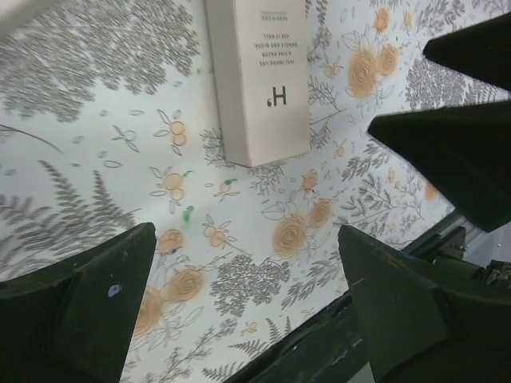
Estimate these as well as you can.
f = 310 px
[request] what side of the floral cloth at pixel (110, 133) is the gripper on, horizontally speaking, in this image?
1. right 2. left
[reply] 1.
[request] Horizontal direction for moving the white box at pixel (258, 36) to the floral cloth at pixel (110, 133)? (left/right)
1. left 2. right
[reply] 1.
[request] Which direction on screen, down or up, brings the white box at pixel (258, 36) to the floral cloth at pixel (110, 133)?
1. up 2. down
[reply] 2.
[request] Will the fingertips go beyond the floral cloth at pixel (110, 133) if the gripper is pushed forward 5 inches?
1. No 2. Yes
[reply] 2.
